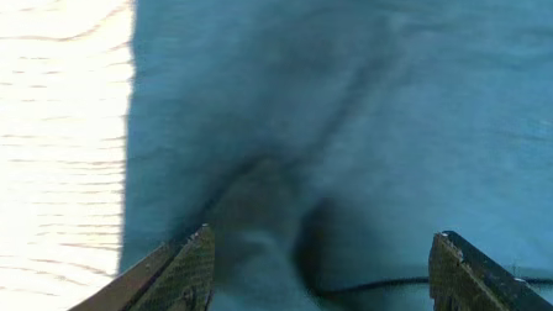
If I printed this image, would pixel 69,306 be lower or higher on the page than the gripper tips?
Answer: Lower
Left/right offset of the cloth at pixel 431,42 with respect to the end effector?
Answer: Right: 50 mm
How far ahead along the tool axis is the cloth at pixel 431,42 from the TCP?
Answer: 110 mm
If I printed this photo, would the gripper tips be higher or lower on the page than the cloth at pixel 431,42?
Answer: Lower
